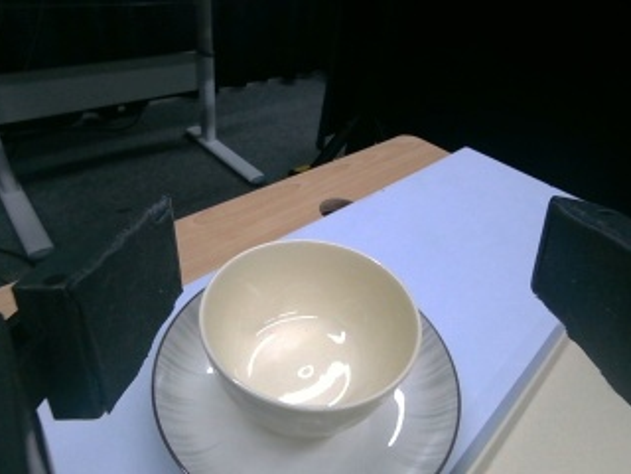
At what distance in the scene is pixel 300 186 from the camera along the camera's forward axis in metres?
0.51

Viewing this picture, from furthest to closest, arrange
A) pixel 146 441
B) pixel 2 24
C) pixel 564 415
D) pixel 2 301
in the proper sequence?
pixel 2 24 → pixel 2 301 → pixel 564 415 → pixel 146 441

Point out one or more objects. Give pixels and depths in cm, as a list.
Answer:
- bowl (304,326): 30.8 cm

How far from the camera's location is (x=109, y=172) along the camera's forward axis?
167.3 centimetres

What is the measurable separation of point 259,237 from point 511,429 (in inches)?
10.60

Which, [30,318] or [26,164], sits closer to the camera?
[30,318]

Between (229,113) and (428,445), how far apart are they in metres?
2.12

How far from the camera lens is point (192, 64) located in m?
1.63

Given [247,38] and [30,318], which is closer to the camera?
[30,318]

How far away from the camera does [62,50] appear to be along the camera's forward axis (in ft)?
5.32

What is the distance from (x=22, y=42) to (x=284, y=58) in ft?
4.23

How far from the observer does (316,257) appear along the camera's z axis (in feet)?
0.93

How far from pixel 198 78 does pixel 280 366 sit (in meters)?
1.60

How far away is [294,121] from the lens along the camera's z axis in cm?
218.9

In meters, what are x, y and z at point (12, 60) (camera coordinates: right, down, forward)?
(-1.077, -0.629, 1.544)

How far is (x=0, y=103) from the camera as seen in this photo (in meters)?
1.35

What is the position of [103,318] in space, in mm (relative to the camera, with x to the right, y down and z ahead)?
(-34, 13, 69)

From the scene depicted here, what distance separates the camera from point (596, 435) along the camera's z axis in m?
0.27
